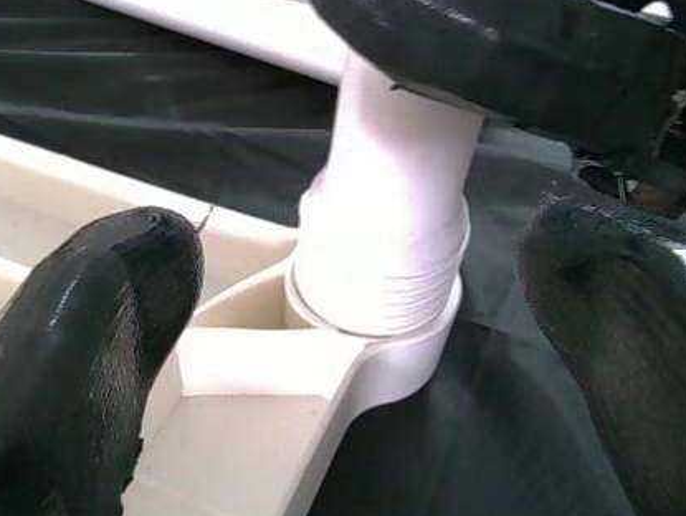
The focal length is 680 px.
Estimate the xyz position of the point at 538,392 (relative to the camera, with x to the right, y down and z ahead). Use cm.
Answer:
(6.6, 4.5, 23.6)

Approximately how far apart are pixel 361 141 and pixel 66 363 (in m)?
0.126

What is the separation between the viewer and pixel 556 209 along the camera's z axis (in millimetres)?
93

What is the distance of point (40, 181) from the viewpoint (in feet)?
0.787

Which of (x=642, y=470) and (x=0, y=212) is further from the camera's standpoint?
(x=0, y=212)

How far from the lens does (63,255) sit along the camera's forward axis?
0.074 metres

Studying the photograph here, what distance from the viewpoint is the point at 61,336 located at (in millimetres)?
64

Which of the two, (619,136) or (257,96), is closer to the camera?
(619,136)

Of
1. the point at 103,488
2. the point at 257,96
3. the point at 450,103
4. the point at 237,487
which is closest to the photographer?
the point at 103,488

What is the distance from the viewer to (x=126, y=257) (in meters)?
0.078

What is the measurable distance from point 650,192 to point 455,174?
0.050 metres

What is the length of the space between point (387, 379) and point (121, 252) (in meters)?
0.149

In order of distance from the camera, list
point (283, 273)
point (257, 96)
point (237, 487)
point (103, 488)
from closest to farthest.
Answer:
point (103, 488), point (237, 487), point (283, 273), point (257, 96)

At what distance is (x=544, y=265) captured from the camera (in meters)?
0.093

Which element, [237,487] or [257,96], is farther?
[257,96]

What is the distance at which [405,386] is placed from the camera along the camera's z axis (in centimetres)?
22.5

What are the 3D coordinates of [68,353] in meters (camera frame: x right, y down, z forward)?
(-0.026, 0.009, 0.063)

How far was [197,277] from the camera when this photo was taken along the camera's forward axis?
98mm

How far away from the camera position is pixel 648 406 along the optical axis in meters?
0.074

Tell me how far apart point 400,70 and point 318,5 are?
0.022m

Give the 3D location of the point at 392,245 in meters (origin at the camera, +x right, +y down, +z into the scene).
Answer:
(0.014, -0.004, 0.196)

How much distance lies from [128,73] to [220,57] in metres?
0.052
